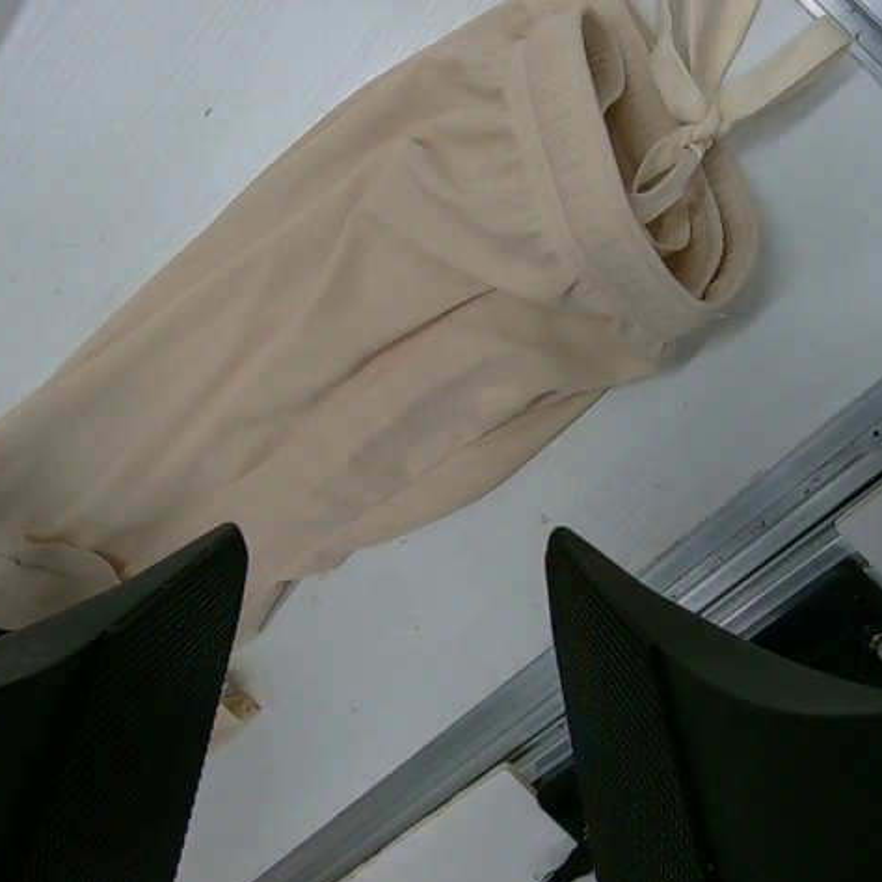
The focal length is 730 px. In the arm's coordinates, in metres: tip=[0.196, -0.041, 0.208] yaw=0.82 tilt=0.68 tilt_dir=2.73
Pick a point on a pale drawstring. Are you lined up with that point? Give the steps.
Pale drawstring: pixel (706, 28)
Spot straight below the gripper: (521, 391)
Gap right in the picture ≈ 0.066 m
Gap up in the picture ≈ 0.146 m
Picture right, in the arm's axes = (cos(yaw), sin(yaw)) = (cos(0.82), sin(0.82)) = (0.682, 0.731)
Picture up, in the arm's axes = (-sin(yaw), cos(yaw)) = (-0.731, 0.682)
Move = gap right · picture right + gap up · picture up = 0.066 · (0.682, 0.731) + 0.146 · (-0.731, 0.682) = (-0.062, 0.148) m
Goal = tip + move = (0.196, -0.041) + (-0.062, 0.148) = (0.134, 0.107) m
Distance to move = √((-0.062)² + 0.148²) = 0.160 m
Lined up (within 0.02 m)? 0.160 ≥ 0.02, so no
